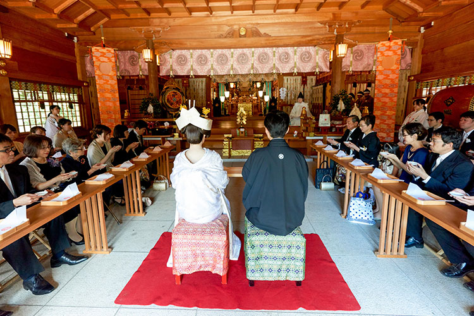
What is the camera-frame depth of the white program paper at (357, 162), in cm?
346.6
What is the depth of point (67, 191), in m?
2.379
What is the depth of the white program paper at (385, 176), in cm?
290.0
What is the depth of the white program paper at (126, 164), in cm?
351.7
